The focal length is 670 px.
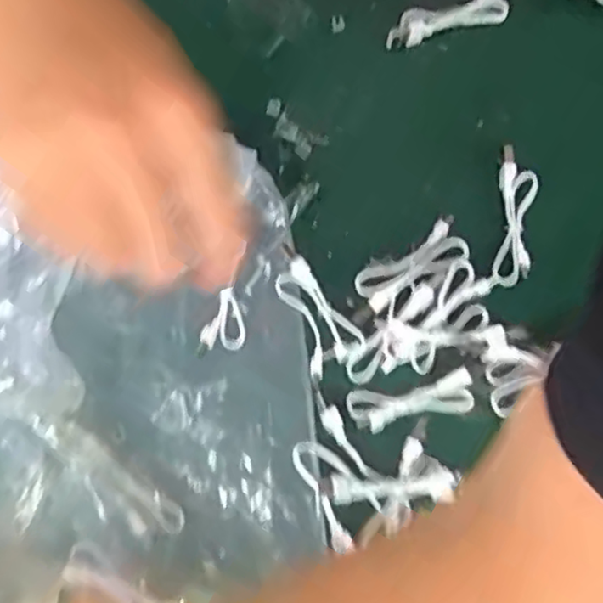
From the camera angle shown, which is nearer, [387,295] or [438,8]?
[387,295]

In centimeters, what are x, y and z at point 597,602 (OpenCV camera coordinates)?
(8.0, 8.1, 17.6)

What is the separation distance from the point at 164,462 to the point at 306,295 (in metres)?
0.119

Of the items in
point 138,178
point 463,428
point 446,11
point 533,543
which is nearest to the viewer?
point 533,543

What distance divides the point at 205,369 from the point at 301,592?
0.535 ft

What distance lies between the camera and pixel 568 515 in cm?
18.9

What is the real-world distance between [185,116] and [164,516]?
214mm

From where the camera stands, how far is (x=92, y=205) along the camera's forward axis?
9.22 inches

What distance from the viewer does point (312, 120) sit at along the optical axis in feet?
1.353

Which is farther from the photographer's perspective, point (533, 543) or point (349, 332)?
point (349, 332)

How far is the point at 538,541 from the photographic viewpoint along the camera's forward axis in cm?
19.0

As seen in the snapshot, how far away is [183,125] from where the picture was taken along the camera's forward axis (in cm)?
22.9

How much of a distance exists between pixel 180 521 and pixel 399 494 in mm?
115

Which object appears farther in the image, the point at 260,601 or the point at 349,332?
the point at 349,332

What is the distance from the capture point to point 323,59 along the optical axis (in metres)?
0.421

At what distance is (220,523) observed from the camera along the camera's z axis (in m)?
0.351

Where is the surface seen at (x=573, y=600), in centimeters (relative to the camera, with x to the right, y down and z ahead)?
(7.4, 8.1, 17.8)

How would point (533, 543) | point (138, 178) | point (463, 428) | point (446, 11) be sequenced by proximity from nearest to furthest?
point (533, 543), point (138, 178), point (463, 428), point (446, 11)

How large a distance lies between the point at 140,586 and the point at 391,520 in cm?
12.9

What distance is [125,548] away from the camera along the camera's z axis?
34.1 cm

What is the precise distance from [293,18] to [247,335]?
0.669 ft

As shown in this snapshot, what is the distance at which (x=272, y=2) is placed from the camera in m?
0.430

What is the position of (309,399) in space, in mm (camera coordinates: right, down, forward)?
(4, 53, 363)
